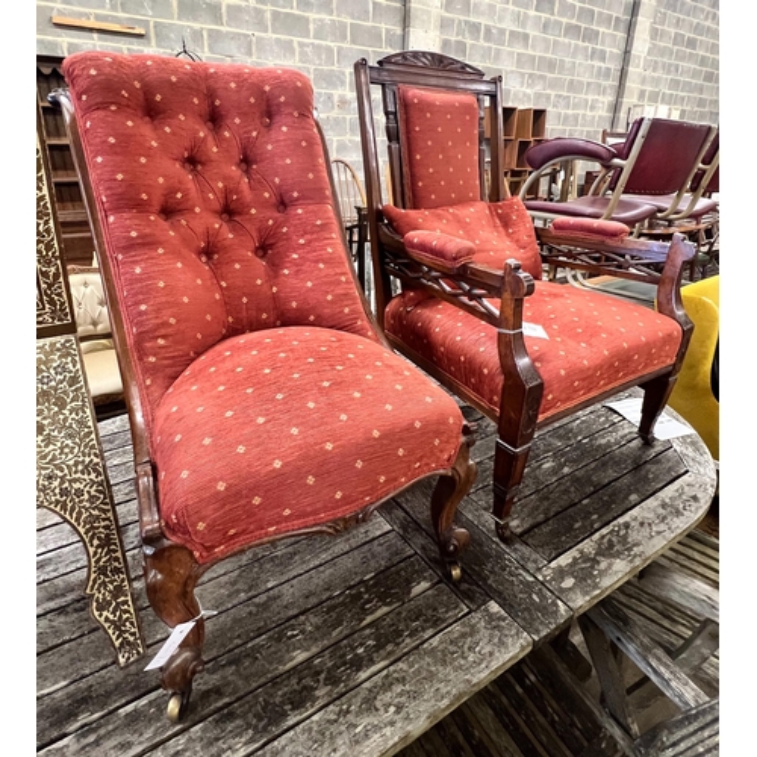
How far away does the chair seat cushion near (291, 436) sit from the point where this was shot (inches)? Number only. 34.6
